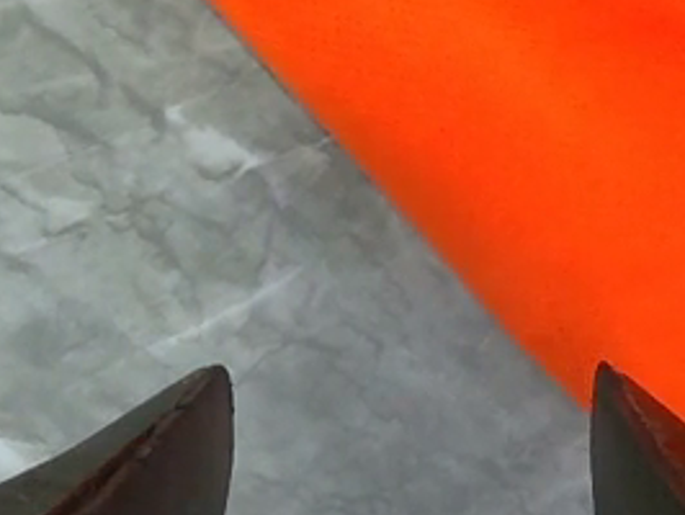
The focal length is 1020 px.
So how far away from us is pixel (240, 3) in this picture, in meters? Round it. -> 0.15
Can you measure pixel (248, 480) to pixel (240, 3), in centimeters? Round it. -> 9
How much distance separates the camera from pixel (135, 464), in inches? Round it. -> 4
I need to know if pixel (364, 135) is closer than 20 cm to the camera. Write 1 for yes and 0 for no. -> 1
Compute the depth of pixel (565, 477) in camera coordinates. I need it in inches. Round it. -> 8
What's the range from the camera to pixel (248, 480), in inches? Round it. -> 8
